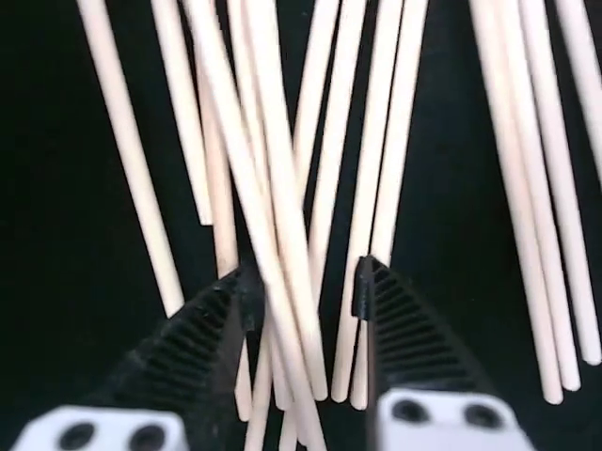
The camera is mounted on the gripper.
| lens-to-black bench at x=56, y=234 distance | 0.124m |
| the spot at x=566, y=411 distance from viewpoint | 0.158m |
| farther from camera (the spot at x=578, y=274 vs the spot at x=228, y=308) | The spot at x=578, y=274 |
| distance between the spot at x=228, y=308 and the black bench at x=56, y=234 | 0.057m |
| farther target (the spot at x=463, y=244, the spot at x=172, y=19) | The spot at x=463, y=244 |
